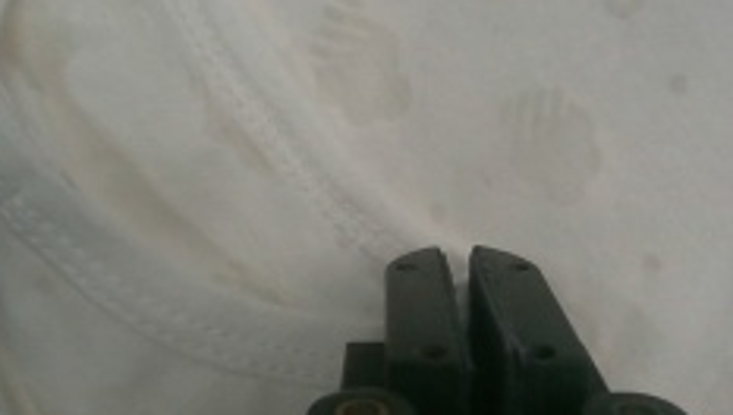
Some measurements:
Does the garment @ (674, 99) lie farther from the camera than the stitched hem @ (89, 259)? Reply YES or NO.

YES

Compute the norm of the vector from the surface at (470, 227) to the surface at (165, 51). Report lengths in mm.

49

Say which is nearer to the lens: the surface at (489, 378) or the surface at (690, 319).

surface at (489, 378)

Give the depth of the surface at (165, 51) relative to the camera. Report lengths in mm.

98

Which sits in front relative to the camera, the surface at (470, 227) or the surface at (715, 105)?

surface at (470, 227)

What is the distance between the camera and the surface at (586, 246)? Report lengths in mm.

110

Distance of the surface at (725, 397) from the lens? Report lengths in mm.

105

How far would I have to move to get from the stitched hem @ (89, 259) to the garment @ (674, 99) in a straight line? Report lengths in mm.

97

